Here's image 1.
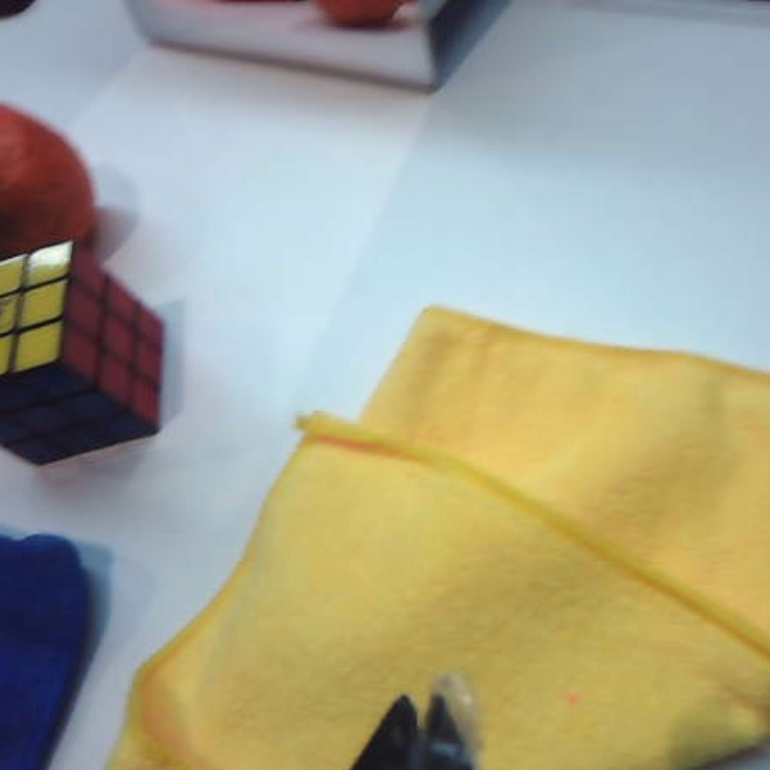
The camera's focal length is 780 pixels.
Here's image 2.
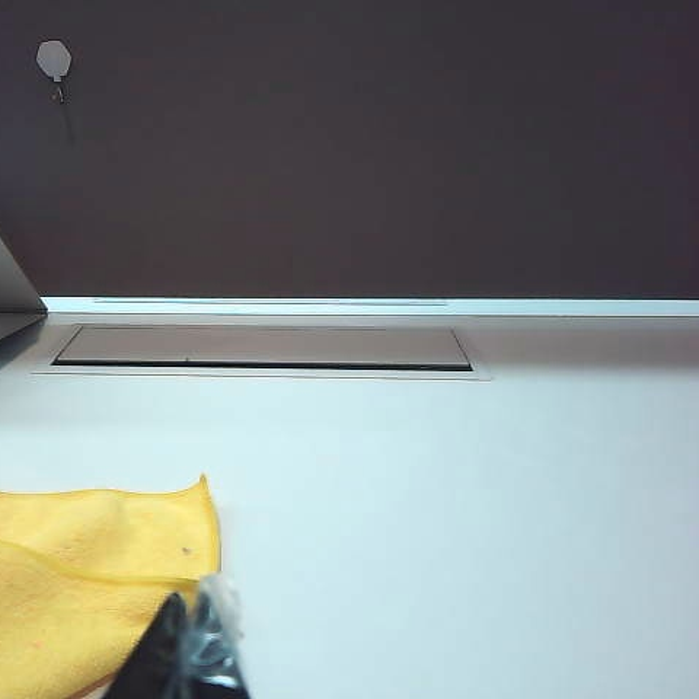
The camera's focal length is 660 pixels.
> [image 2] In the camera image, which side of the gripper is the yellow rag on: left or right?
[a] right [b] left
b
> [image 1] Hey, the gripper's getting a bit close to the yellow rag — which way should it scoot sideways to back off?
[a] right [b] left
b
